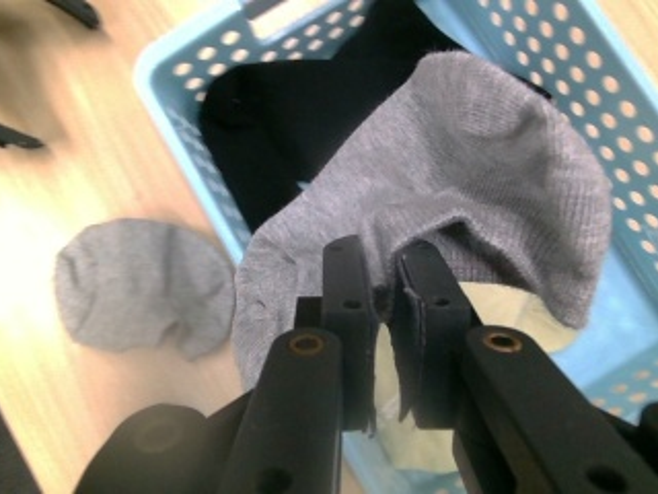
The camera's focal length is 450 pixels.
camera range to the point at (x=543, y=285): 10.3 cm
the point at (x=200, y=173) depth: 22.1 cm
depth reading for the point at (x=223, y=79): 25.4 cm
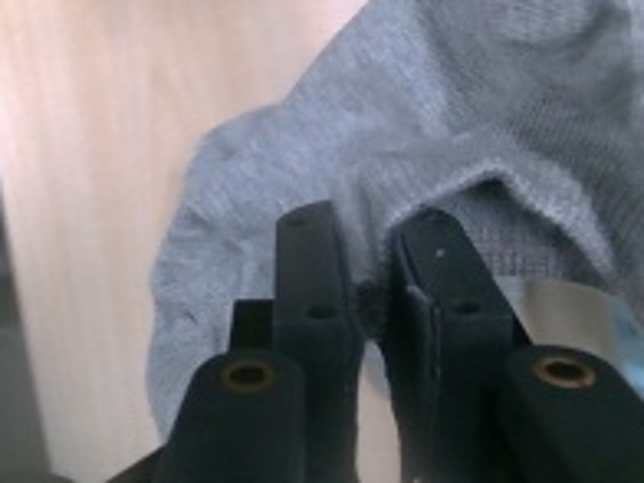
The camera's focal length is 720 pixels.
camera range to the point at (x=21, y=96): 27.6 cm
the point at (x=93, y=330) depth: 27.1 cm
depth reading for the point at (x=96, y=169): 27.3 cm
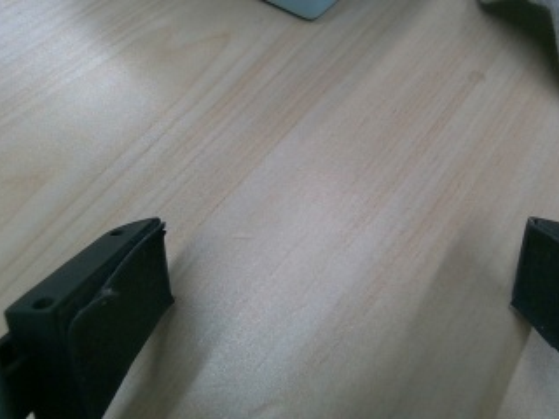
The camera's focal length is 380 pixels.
camera range to the point at (x=397, y=144): 12.0 cm
the point at (x=65, y=164) depth: 12.1 cm
depth reading for the point at (x=60, y=37): 14.6 cm
